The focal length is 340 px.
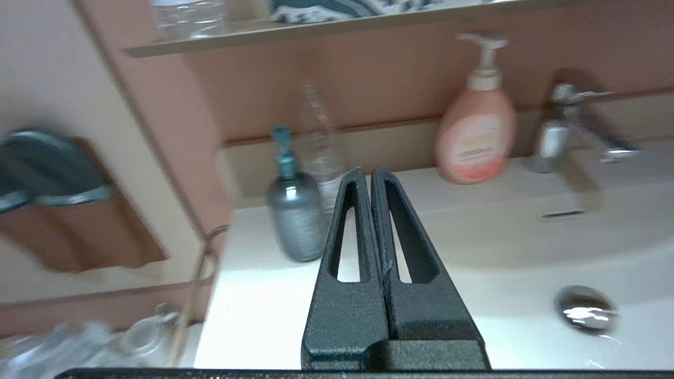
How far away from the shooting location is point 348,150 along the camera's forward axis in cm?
57.4

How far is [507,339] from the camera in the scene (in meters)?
0.46

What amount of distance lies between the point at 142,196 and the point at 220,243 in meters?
0.17

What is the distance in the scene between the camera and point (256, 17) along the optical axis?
40.3cm

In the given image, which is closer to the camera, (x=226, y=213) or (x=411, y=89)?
(x=411, y=89)

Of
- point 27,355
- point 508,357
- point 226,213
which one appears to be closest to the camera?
point 508,357

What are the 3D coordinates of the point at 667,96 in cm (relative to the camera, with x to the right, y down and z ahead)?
(50.2, -15.2, 50.7)

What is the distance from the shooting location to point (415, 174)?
22.77 inches

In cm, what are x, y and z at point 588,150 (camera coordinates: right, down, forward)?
(42.2, -7.7, 56.2)

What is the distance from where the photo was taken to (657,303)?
460 mm

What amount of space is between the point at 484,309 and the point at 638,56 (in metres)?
0.43

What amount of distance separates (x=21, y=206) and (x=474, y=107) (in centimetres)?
76.0

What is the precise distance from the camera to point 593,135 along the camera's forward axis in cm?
40.1

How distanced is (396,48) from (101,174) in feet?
1.69

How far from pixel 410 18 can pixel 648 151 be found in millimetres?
473

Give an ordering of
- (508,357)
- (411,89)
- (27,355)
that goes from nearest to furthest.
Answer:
(508,357)
(411,89)
(27,355)

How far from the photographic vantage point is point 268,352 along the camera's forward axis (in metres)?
0.43

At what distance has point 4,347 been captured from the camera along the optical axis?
890 mm

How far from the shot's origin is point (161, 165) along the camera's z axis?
0.58 m

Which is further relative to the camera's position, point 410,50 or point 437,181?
point 437,181

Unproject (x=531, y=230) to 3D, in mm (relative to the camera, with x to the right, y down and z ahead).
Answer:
(302, 54, 526)

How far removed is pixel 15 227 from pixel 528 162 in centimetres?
92.6
